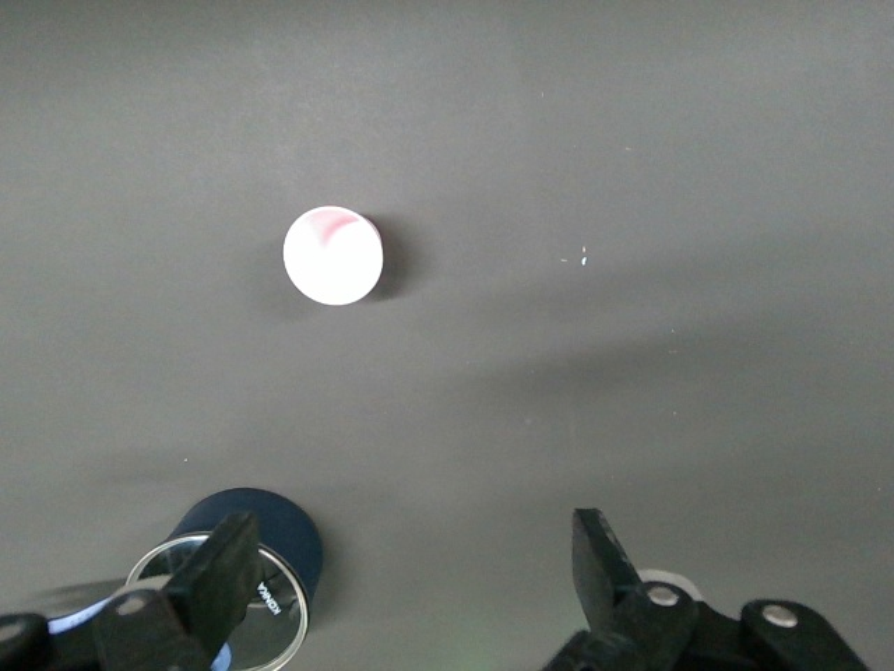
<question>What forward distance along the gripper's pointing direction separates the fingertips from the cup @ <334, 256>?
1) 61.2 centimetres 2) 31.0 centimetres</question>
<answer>2)</answer>
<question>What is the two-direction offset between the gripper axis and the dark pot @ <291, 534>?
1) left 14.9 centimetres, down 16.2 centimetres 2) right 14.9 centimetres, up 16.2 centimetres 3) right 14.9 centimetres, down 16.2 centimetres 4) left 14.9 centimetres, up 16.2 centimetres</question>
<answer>1)</answer>
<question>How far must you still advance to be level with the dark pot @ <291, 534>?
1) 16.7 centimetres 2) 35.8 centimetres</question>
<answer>2)</answer>
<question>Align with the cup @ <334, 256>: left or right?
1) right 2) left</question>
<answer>2)</answer>
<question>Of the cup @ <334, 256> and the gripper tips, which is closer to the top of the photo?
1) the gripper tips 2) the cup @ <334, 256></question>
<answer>2)</answer>
